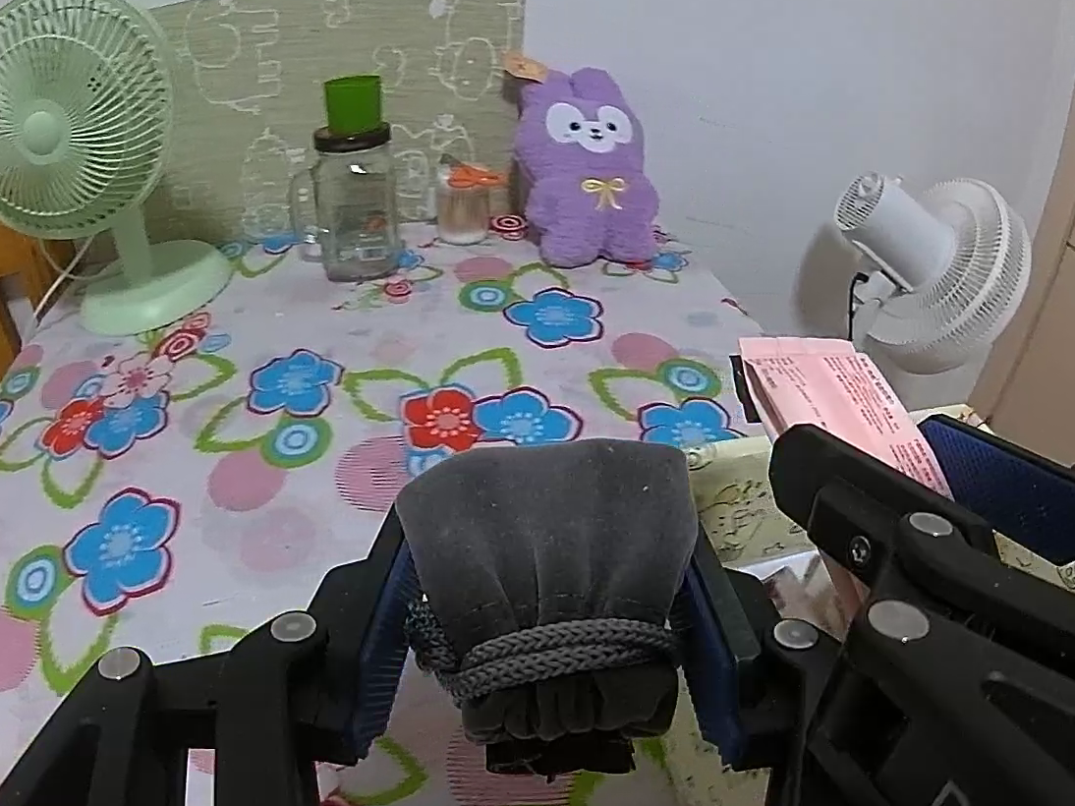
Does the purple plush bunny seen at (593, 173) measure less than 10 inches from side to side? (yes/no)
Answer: Yes
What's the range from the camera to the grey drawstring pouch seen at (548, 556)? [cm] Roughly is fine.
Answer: Estimated at 9 centimetres.
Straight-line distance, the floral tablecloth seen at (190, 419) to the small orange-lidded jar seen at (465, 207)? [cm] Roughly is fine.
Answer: roughly 35 centimetres
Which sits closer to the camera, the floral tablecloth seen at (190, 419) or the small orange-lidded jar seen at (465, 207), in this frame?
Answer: The floral tablecloth, it seems.
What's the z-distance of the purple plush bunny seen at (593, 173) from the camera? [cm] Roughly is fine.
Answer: Estimated at 57 centimetres.
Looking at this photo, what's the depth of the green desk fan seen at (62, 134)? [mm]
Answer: 324 millimetres or so.
